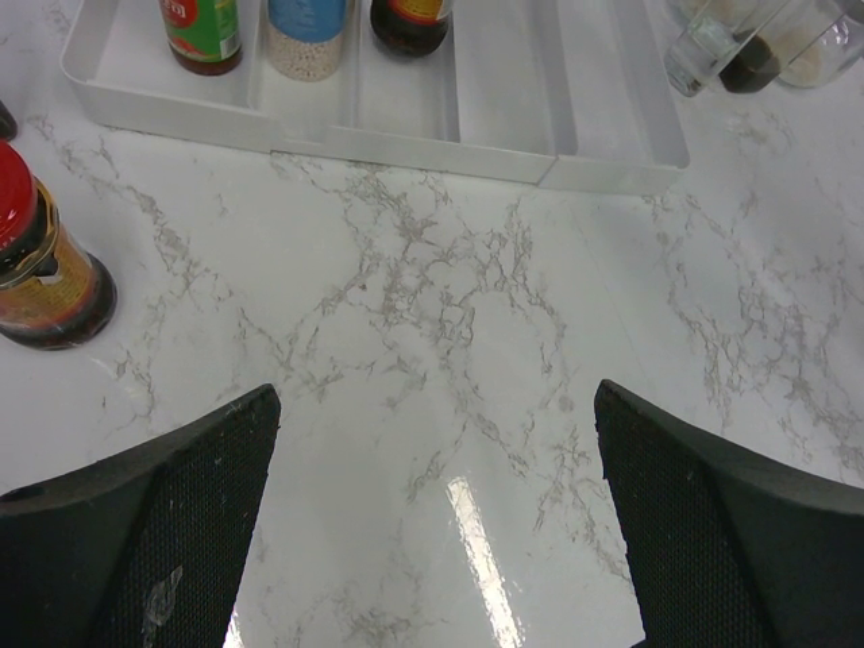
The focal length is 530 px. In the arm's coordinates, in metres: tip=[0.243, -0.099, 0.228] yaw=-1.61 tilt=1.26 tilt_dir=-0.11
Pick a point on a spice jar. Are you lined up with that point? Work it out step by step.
Spice jar: at (58, 290)
Going straight down, the gripper lands at: (358, 473)
Gap right in the image ≈ -0.166 m
Gap up in the image ≈ 0.080 m
Image right, in the arm's axes = (cos(yaw), sin(yaw)) = (cos(-1.61), sin(-1.61)) = (-0.039, -0.999)
Image up, in the arm's axes = (-sin(yaw), cos(yaw)) = (0.999, -0.039)
Move = gap right × image right + gap up × image up = -0.166 × (-0.039, -0.999) + 0.080 × (0.999, -0.039) = (0.086, 0.163) m
New position = tip + move = (0.243, -0.099) + (0.086, 0.163) = (0.329, 0.064) m
Length of the move = √(0.086² + 0.163²) = 0.184 m
Lined up (within 0.02 m)? 0.184 ≥ 0.02, so no
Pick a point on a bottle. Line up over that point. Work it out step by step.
Bottle: at (412, 27)
Going straight down, the gripper lands at: (358, 473)
Gap right in the image ≈ 0.019 m
Gap up in the image ≈ 0.349 m
Image right, in the arm's axes = (cos(yaw), sin(yaw)) = (cos(-1.61), sin(-1.61)) = (-0.039, -0.999)
Image up, in the arm's axes = (-sin(yaw), cos(yaw)) = (0.999, -0.039)
Move = gap right × image right + gap up × image up = 0.019 × (-0.039, -0.999) + 0.349 × (0.999, -0.039) = (0.348, -0.033) m
New position = tip + move = (0.243, -0.099) + (0.348, -0.033) = (0.591, -0.132) m
Length of the move = √(0.348² + (-0.033)²) = 0.350 m
Already lined up (within 0.02 m)? 0.350 ≥ 0.02, so no
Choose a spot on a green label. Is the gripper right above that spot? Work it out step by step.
Green label: at (203, 26)
Going straight down, the gripper lands at: (358, 473)
Gap right in the image ≈ -0.133 m
Gap up in the image ≈ 0.297 m
Image right, in the arm's axes = (cos(yaw), sin(yaw)) = (cos(-1.61), sin(-1.61)) = (-0.039, -0.999)
Image up, in the arm's axes = (-sin(yaw), cos(yaw)) = (0.999, -0.039)
Move = gap right × image right + gap up × image up = -0.133 × (-0.039, -0.999) + 0.297 × (0.999, -0.039) = (0.302, 0.121) m
New position = tip + move = (0.243, -0.099) + (0.302, 0.121) = (0.545, 0.022) m
Length of the move = √(0.302² + 0.121²) = 0.325 m
Lined up (within 0.02 m)? 0.325 ≥ 0.02, so no
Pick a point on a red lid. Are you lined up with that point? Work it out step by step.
Red lid: at (16, 178)
Going straight down, the gripper lands at: (358, 473)
Gap right in the image ≈ -0.163 m
Gap up in the image ≈ 0.103 m
Image right, in the arm's axes = (cos(yaw), sin(yaw)) = (cos(-1.61), sin(-1.61)) = (-0.039, -0.999)
Image up, in the arm's axes = (-sin(yaw), cos(yaw)) = (0.999, -0.039)
Move = gap right × image right + gap up × image up = -0.163 × (-0.039, -0.999) + 0.103 × (0.999, -0.039) = (0.109, 0.159) m
New position = tip + move = (0.243, -0.099) + (0.109, 0.159) = (0.352, 0.060) m
Length of the move = √(0.109² + 0.159²) = 0.193 m
Lined up (within 0.02 m)? 0.193 ≥ 0.02, so no
